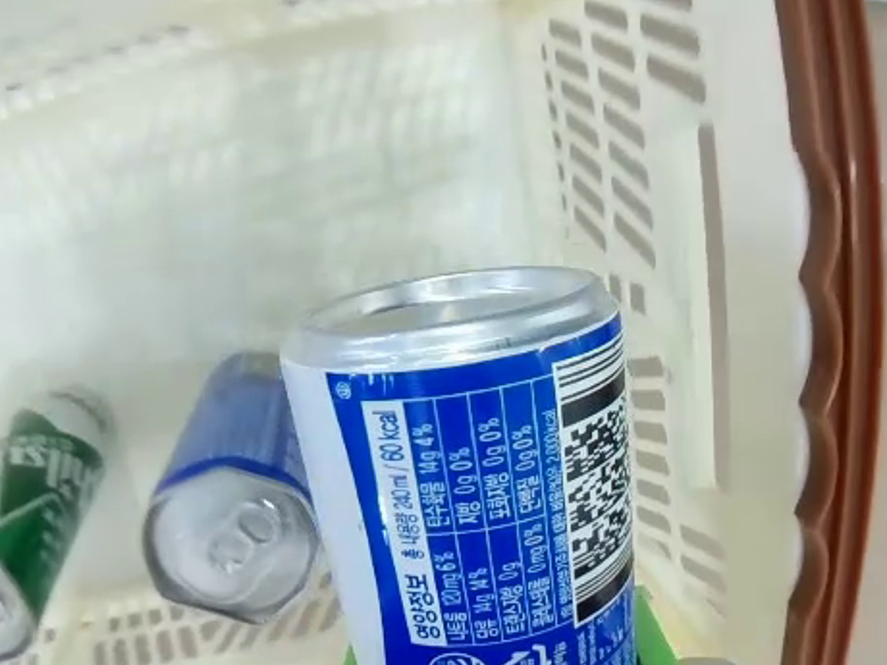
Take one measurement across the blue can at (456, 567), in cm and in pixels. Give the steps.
Actual size: about 4.4 cm
Edge pixels: (333, 573), (630, 561)
Size in pixels = sqrt((630 - 333)^2 + (573 - 561)^2) = 297 px
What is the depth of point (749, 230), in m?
0.14
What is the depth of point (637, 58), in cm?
16.7
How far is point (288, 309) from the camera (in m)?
0.29
